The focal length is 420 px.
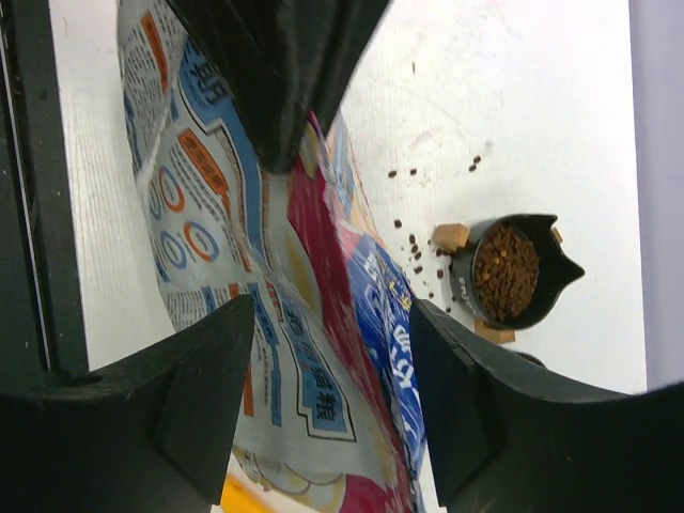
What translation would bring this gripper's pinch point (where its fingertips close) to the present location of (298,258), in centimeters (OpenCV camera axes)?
(-1.1, -1.8, -0.6)

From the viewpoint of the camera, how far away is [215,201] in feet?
0.645

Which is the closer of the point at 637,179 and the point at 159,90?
the point at 159,90

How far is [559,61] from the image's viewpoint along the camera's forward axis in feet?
1.764

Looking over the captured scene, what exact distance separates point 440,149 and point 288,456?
0.383m

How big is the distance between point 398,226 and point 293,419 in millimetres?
301

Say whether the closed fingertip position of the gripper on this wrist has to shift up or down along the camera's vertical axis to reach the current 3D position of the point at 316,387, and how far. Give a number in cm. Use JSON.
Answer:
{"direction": "down", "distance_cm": 3.7}

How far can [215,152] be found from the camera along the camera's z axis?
18.1 cm

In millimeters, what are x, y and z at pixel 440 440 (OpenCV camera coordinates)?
(26, 48, 109)

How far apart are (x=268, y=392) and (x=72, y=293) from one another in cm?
25.4

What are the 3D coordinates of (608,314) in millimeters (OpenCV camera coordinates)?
(370, 82, 573)

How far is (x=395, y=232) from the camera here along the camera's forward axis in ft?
1.511

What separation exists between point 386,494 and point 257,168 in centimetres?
13.1

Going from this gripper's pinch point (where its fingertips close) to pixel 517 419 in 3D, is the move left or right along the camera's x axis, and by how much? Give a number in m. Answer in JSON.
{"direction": "right", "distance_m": 0.030}

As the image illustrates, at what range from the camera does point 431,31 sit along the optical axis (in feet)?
1.553

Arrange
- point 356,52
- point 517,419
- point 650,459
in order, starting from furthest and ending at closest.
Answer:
point 356,52 > point 517,419 > point 650,459

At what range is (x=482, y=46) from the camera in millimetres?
497

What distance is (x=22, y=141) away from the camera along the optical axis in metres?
0.346

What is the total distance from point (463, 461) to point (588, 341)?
1.863 ft

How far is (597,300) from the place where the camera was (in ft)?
1.857

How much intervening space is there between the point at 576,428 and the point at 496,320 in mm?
442

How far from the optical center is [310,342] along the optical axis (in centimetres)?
16.7

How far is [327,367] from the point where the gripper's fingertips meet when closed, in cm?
2.8

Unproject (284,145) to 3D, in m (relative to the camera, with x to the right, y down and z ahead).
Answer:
(-0.015, -0.031, 0.118)

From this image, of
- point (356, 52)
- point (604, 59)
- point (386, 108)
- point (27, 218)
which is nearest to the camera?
point (356, 52)

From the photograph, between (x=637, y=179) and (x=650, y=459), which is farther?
(x=637, y=179)

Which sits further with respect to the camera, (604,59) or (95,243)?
(604,59)
